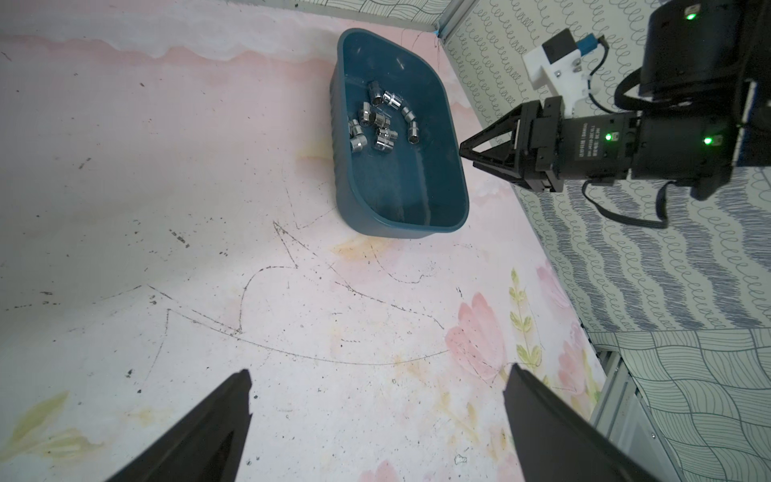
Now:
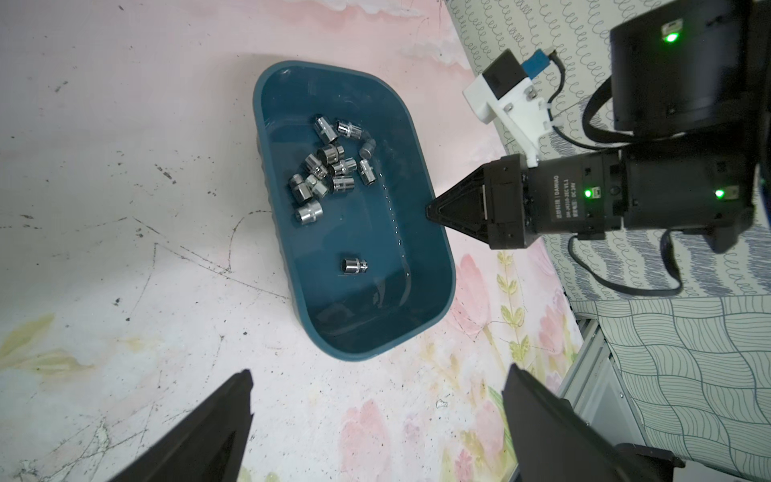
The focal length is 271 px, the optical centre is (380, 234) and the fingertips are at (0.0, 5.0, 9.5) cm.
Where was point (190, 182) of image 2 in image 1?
[202, 245]
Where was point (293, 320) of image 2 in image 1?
[303, 379]
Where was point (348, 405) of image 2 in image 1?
[362, 468]
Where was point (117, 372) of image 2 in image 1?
[127, 449]
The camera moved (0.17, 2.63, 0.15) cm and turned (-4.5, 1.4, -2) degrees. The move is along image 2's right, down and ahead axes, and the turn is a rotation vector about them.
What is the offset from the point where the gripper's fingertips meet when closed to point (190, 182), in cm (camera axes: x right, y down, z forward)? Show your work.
In image 1: (202, 245)
Lens distortion: small, but non-square pixels can throw off triangulation
Depth by eye ≈ 23.3 cm
Right of the camera ≈ -16.3 cm
Down from the camera ≈ -4.2 cm
From the fingertips = (right, down, depth) − fingertips = (-16.3, -4.2, 23.3) − (0.0, 5.0, 9.5) = (-16.3, -9.2, 13.8) cm
Would closing now pinch that exact spot? no
